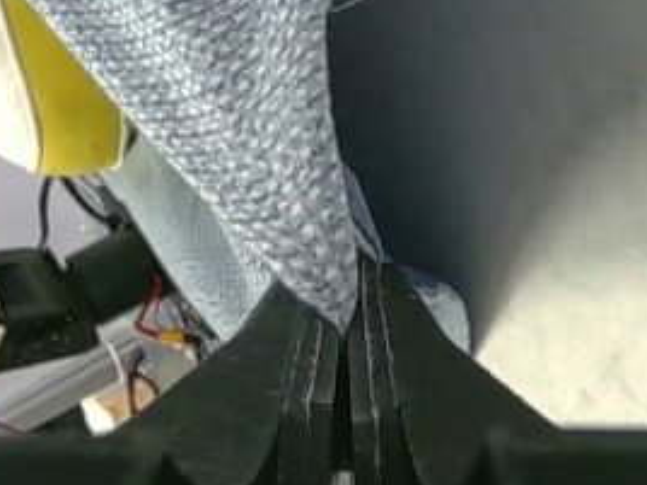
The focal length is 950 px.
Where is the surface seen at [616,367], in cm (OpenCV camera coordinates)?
(8.4, 3.5, 27.4)

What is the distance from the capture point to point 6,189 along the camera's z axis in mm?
1001

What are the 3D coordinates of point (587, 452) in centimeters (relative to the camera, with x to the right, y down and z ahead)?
(0.9, 0.7, 3.4)

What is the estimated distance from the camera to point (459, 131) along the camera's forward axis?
11.21 inches

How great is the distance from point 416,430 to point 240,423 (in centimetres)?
1.5

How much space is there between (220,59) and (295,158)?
0.021 m

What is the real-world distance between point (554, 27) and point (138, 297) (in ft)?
1.857

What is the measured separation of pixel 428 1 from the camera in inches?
10.47

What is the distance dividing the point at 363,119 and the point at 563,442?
0.310 meters

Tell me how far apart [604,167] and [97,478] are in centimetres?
21.5

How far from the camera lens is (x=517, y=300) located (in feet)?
1.002

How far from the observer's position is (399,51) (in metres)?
0.294

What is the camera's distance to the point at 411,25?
0.918 ft

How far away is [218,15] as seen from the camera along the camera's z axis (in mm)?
137

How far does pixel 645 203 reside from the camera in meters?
0.227

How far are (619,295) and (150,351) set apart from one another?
734 millimetres

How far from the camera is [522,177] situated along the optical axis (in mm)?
268

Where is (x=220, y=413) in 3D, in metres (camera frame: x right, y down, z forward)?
(-0.009, 0.015, 0.085)
